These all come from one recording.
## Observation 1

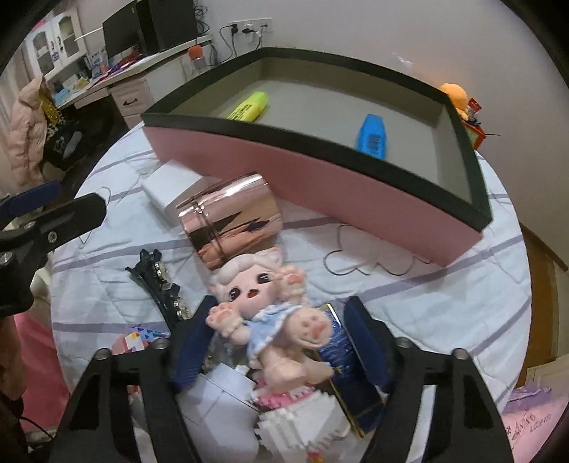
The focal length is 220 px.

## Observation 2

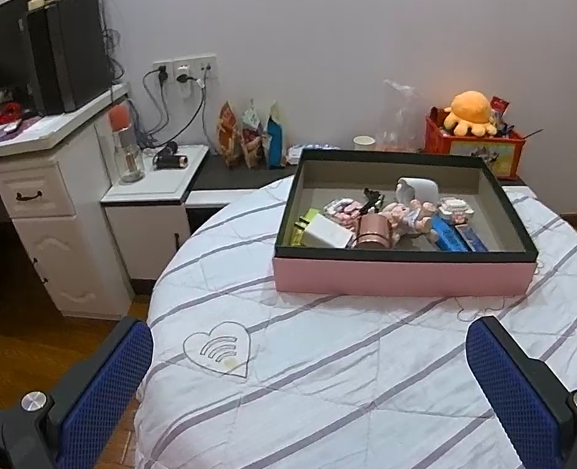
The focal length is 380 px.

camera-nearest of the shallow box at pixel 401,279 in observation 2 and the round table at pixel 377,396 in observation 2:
the round table
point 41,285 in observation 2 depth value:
1.470 metres
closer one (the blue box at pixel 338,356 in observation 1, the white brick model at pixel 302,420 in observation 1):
the white brick model
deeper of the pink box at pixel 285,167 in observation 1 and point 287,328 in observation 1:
the pink box at pixel 285,167 in observation 1
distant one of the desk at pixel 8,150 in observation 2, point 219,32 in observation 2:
point 219,32 in observation 2
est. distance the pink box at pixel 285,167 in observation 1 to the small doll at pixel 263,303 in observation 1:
0.085 metres
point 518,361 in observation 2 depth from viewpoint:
0.079 metres
